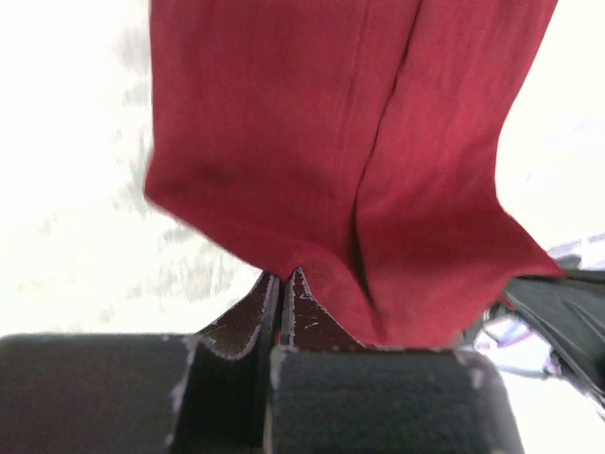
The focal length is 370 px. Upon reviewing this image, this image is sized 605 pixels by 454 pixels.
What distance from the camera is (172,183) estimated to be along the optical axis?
187 mm

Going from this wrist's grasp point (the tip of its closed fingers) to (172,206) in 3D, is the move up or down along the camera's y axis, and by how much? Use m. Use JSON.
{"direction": "up", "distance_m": 0.029}

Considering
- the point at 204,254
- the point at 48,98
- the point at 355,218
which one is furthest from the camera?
the point at 355,218

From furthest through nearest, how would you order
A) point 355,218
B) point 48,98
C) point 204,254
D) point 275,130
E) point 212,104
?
point 355,218, point 204,254, point 275,130, point 212,104, point 48,98

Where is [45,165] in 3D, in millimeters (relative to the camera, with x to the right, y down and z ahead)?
(-112, -28, 161)

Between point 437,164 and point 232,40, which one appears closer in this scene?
point 232,40

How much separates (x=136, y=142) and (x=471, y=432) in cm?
18.0

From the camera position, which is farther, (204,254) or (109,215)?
(204,254)

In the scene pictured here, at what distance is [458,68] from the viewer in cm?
22.0

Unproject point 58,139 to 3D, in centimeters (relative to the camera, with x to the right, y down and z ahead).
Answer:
(-10.5, -3.9, 15.8)

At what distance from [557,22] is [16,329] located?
0.388 m

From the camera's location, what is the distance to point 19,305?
188 mm

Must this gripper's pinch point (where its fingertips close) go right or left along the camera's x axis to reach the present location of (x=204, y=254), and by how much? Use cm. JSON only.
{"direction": "left", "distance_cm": 5.2}

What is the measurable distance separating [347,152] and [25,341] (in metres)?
0.205

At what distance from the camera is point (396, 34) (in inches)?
7.64

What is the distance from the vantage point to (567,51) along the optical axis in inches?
10.81

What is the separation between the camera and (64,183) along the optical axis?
16.8cm

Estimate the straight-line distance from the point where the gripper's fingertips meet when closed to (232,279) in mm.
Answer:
103

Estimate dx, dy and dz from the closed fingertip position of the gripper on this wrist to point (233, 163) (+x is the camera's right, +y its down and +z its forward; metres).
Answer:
(-0.030, -0.053, 0.047)

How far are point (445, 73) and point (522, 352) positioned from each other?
1.801ft

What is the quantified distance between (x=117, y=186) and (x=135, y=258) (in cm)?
4.4

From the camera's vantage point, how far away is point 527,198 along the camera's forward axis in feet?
1.173

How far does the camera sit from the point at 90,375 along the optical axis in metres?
0.032

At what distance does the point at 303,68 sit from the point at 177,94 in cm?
6.3

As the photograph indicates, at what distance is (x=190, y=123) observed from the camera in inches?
6.93

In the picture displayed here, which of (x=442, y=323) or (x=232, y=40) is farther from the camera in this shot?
(x=442, y=323)

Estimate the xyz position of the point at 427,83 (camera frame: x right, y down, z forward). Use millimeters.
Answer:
(74, -86, 216)
